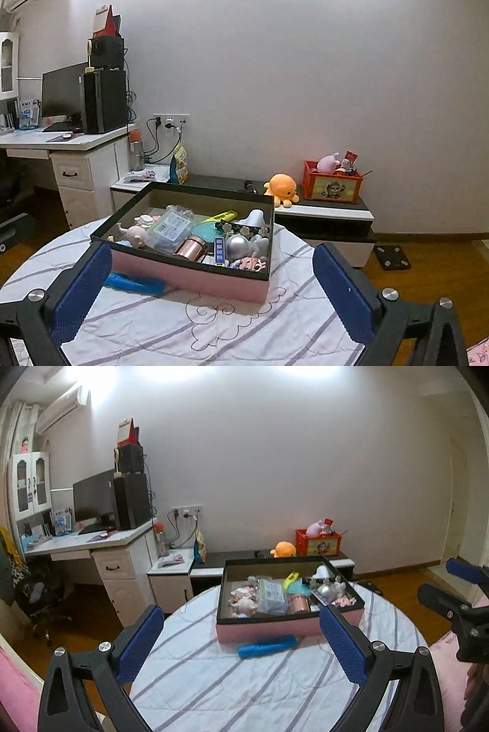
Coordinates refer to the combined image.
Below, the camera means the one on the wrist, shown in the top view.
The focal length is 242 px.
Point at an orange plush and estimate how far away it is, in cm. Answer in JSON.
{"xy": [281, 186], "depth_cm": 118.0}
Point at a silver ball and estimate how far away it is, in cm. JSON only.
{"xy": [238, 244], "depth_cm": 35.9}
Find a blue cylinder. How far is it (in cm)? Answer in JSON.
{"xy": [133, 283], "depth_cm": 31.1}
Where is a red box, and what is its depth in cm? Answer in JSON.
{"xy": [333, 184], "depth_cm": 119.1}
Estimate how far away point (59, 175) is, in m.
1.171
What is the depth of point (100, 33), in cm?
111.6
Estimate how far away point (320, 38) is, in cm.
112.0
